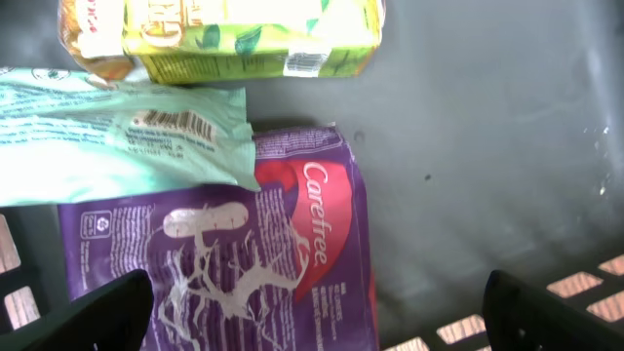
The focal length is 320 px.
Which is horizontally closer to the right edge of the image, the purple pack or the pale green printed packet located at (104, 140)? The purple pack
Which way should the camera pan to push the pale green printed packet located at (104, 140) out of the frame as quickly as possible: right or left? Right
If you swept your eyes up from the bottom edge of the picture, which of the pale green printed packet located at (104, 140) or the purple pack would you come to first? The purple pack
Which has less clearance from the photo's top edge, the purple pack or the pale green printed packet located at (104, 140)? The pale green printed packet
